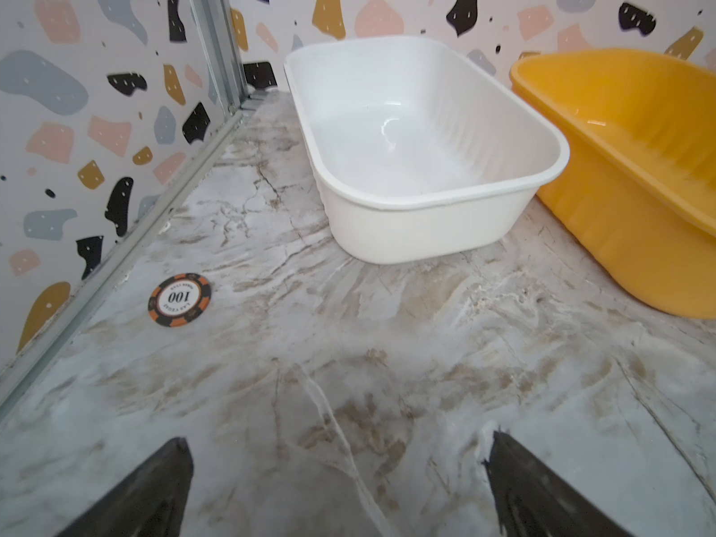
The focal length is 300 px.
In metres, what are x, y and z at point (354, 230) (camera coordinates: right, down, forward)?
(-0.003, -0.021, 0.187)

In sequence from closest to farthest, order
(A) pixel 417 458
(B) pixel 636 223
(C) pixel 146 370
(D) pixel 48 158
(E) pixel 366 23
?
(A) pixel 417 458, (C) pixel 146 370, (B) pixel 636 223, (D) pixel 48 158, (E) pixel 366 23

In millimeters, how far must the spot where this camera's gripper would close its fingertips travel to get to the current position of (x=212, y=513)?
85

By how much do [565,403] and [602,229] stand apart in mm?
114

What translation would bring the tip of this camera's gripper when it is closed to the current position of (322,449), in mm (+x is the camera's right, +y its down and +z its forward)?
(-12, 30, 52)

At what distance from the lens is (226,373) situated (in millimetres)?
166

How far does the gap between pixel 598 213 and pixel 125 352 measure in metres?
0.31

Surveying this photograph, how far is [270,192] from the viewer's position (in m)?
0.27

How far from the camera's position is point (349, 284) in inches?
8.10

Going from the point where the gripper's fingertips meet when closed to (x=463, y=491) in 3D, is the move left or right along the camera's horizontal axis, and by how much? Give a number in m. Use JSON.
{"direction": "right", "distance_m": 0.054}

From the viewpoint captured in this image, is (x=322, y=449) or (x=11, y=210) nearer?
(x=322, y=449)

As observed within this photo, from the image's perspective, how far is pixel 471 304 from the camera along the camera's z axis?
0.20 m

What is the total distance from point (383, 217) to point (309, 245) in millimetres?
77

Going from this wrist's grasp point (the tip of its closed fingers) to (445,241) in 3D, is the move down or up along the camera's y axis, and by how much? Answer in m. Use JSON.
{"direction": "up", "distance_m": 0.069}

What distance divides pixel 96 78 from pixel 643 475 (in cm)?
44.3

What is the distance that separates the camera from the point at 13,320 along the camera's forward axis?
0.21m

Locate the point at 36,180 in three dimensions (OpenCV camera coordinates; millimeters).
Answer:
(-245, -63, 216)

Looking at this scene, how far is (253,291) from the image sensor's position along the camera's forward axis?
7.89 inches

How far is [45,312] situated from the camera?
0.23 meters

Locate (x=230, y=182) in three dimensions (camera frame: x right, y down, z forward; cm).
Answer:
(-12.1, -7.5, 27.8)

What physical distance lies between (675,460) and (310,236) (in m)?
0.23

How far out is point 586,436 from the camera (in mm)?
154

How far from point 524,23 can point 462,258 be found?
0.936 feet

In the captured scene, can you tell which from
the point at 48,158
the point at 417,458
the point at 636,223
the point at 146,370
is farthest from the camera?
the point at 48,158

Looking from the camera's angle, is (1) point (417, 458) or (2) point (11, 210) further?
(2) point (11, 210)

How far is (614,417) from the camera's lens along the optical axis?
0.16 m

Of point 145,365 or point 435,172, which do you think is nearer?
point 145,365
